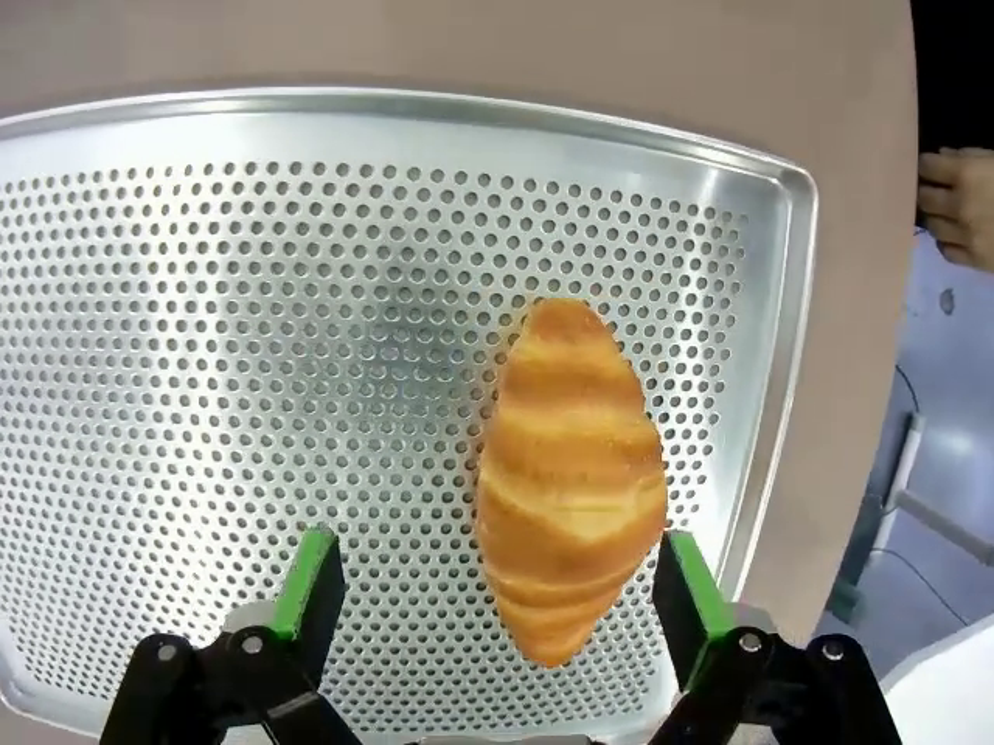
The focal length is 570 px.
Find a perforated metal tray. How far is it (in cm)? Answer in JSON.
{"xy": [267, 291], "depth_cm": 18.5}
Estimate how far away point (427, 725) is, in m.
0.244
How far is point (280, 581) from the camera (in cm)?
21.1
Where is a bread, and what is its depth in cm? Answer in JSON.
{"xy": [570, 489], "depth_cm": 17.0}
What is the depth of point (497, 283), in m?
0.197
